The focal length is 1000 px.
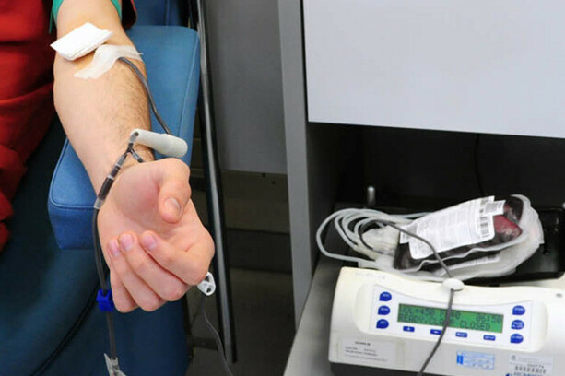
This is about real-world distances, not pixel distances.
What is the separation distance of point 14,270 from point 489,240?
644mm

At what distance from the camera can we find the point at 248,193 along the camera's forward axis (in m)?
2.17

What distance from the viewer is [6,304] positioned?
1.25 meters

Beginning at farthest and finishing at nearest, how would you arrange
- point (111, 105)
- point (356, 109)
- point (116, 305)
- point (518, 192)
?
1. point (518, 192)
2. point (356, 109)
3. point (111, 105)
4. point (116, 305)

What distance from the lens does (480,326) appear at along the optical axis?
1.35m

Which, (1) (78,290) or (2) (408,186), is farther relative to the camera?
(2) (408,186)

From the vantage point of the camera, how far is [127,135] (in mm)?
1146

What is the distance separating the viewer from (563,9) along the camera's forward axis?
1.26m

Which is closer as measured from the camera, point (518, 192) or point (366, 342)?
point (366, 342)

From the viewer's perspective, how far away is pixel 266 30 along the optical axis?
59.7 inches

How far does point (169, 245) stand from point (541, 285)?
68 cm

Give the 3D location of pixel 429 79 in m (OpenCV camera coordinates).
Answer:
(0.20, -0.15, 1.35)

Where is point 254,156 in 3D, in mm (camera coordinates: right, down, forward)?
(-45, -52, 1638)

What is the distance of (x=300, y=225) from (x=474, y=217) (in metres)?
0.27

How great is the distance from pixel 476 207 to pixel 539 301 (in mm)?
162

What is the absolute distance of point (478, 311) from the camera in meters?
1.35

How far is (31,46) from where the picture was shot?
147cm

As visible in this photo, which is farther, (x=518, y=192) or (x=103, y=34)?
(x=518, y=192)

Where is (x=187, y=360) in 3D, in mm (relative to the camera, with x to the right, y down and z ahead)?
(-170, 308, 1793)

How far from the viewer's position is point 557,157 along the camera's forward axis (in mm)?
1917

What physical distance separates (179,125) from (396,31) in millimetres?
328

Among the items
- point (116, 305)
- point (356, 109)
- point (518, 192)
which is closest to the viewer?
point (116, 305)

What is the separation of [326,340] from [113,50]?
1.78ft
